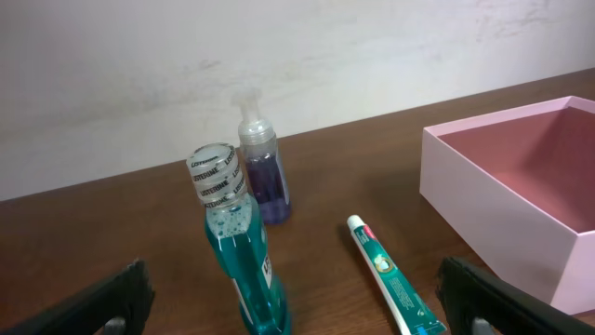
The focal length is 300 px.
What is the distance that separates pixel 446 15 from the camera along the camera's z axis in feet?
1.885

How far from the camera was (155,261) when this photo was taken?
365mm

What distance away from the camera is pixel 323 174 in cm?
47.2

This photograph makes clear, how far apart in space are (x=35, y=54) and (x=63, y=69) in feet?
0.133

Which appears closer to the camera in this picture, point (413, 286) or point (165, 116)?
point (413, 286)

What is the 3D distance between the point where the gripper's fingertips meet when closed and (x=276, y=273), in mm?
237

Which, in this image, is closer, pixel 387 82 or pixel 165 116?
pixel 165 116

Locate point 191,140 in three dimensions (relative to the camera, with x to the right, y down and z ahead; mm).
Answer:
(-213, -54, 602)

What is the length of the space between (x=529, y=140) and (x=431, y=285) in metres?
0.244

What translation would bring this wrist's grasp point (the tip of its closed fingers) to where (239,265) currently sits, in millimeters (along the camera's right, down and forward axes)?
(-36, 27, 92)

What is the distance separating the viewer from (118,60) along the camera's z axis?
1.680 feet

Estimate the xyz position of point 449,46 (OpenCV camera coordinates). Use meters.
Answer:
(0.305, -0.246, 0.604)

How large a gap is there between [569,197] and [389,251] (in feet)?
0.739

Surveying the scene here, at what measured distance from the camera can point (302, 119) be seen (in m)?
0.623

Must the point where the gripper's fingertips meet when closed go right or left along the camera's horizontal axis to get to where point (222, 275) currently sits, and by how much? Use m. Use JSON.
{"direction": "left", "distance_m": 0.081}

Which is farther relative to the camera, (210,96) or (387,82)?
(387,82)

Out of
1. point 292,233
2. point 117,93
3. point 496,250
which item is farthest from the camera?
point 117,93

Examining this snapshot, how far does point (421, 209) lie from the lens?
36.5 cm

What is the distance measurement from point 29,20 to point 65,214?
0.310 metres

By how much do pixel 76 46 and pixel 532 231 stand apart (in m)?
0.651

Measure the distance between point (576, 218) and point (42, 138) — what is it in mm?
806

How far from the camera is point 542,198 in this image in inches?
13.81

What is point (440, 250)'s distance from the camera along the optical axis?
30.6 centimetres

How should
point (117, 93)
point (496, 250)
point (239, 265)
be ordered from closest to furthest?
point (239, 265) → point (496, 250) → point (117, 93)

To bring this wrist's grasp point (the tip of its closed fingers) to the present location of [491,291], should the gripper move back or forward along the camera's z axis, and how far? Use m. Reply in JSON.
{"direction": "back", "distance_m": 0.024}

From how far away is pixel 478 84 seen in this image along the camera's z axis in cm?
65.5

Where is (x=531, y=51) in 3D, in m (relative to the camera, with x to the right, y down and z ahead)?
(0.500, -0.249, 0.640)
